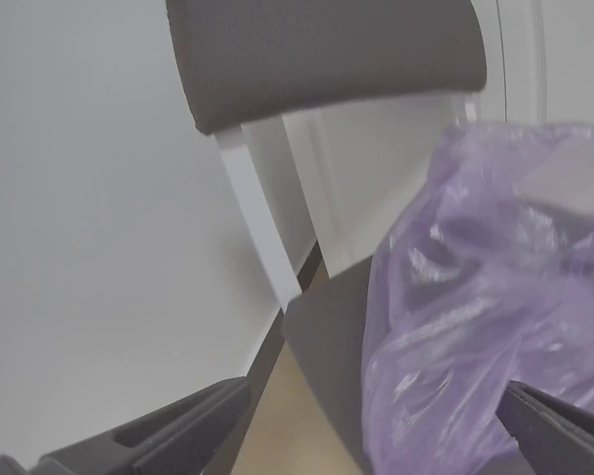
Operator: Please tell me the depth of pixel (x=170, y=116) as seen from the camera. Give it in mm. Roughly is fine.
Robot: 503 mm
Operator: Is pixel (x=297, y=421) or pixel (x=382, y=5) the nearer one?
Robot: pixel (x=382, y=5)
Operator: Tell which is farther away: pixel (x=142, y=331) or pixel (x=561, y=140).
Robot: pixel (x=142, y=331)
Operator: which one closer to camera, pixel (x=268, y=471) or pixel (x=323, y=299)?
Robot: pixel (x=323, y=299)
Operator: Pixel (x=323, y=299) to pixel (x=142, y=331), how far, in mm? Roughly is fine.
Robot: 343 mm
